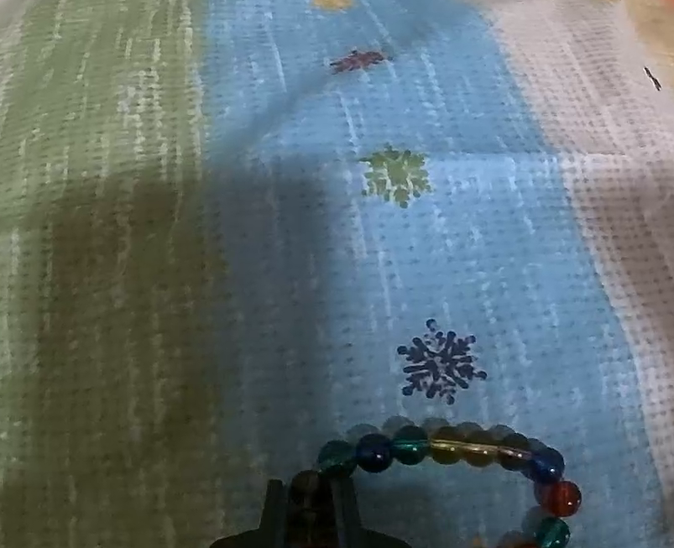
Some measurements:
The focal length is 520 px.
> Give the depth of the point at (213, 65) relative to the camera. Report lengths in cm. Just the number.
17.9
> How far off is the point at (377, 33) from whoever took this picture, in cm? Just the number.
19.3
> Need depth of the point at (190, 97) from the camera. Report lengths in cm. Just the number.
17.0
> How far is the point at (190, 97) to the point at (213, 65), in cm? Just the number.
1.9
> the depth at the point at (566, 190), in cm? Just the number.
15.9
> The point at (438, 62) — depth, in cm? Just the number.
18.2
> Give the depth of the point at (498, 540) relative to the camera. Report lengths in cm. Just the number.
10.9
